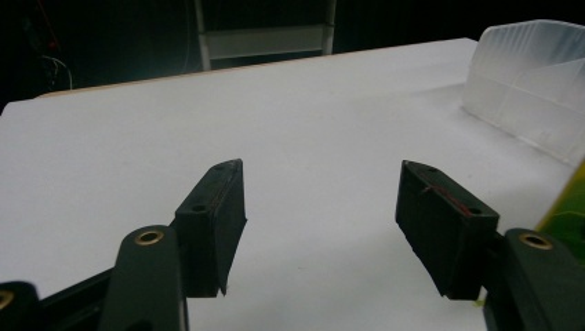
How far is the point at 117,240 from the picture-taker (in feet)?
0.688

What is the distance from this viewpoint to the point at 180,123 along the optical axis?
1.090 ft

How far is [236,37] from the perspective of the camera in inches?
62.75

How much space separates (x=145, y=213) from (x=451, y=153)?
289mm

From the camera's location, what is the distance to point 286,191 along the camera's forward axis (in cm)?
25.4

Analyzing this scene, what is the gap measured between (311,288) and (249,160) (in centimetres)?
13.8

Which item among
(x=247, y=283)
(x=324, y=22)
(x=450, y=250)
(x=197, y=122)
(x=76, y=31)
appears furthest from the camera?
(x=324, y=22)

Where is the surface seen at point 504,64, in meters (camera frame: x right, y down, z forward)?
(0.270, -0.130, 0.380)

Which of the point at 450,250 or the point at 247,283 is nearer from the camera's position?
the point at 450,250

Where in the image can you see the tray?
(530, 83)

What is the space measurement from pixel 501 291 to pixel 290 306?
136mm

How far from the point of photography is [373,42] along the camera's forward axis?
5.653ft

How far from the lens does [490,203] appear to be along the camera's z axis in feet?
0.817

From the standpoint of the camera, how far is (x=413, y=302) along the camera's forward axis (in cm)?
18.1

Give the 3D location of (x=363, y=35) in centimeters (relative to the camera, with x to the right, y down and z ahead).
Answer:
(40.7, -75.1, 171.4)

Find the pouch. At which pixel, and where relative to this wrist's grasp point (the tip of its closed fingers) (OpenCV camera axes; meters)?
[569,207], offset (0.125, 0.013, 0.032)

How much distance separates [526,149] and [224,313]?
33.5cm

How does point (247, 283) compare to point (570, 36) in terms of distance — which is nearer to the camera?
point (247, 283)

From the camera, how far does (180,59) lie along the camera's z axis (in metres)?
1.605
